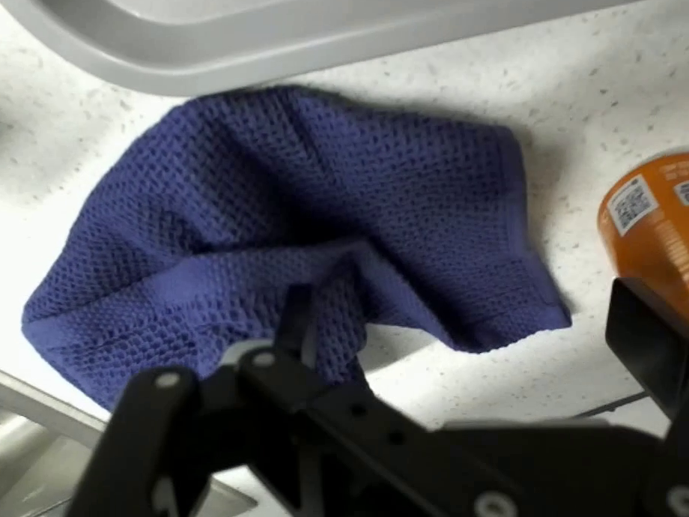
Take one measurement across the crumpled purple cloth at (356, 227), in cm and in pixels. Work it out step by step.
Actual span ≈ 20.5 cm
Edges: (52, 266), (526, 206)
Span in the image = sqrt((526 - 52)^2 + (266 - 206)^2) = 478 px
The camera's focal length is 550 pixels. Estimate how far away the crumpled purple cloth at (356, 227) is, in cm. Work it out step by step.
Depth = focal length * actual span / span in the image = 550 * 20.5 / 478 = 23.6 cm
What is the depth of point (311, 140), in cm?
21.3
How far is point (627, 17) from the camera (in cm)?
18.2
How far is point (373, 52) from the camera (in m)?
0.179
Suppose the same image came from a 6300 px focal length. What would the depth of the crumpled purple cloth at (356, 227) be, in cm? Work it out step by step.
Depth = focal length * actual span / span in the image = 6300 * 20.5 / 478 = 270.2 cm
